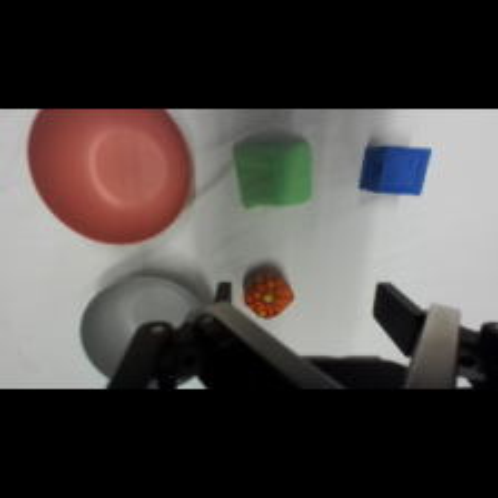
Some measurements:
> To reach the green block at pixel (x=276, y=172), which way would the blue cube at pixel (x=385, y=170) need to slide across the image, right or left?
Left
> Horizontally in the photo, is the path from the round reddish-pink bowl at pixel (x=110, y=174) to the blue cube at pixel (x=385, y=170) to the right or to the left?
Right
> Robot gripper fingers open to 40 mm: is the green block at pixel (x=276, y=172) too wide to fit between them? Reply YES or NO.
YES
